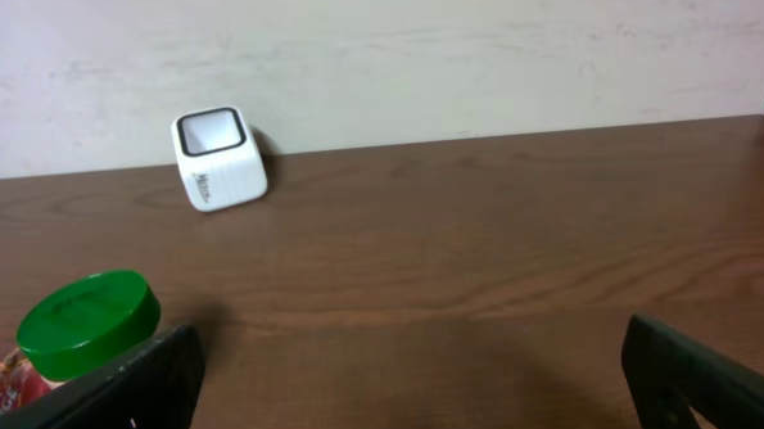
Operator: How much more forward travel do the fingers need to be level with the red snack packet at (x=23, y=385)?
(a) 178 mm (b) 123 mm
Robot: (b)
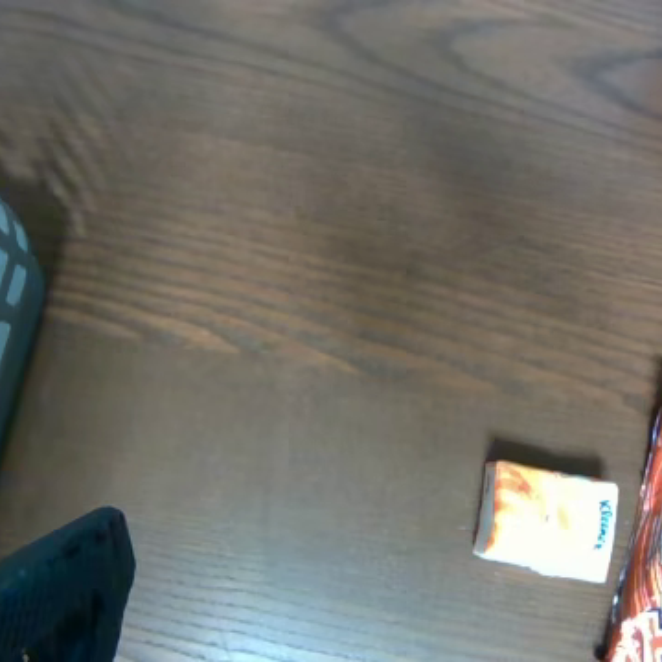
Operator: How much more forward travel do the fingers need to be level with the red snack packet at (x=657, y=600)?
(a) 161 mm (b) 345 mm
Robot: (a)
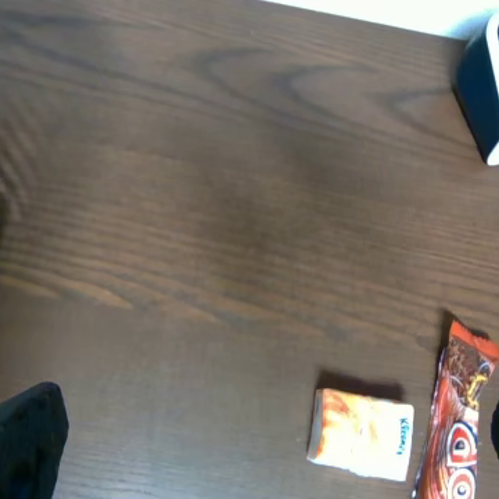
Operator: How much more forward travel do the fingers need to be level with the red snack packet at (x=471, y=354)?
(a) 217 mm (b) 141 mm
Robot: (a)
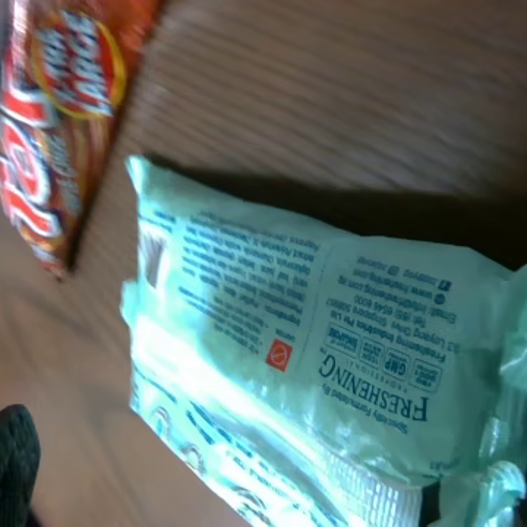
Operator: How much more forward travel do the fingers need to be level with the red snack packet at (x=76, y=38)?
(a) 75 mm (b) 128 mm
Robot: (a)
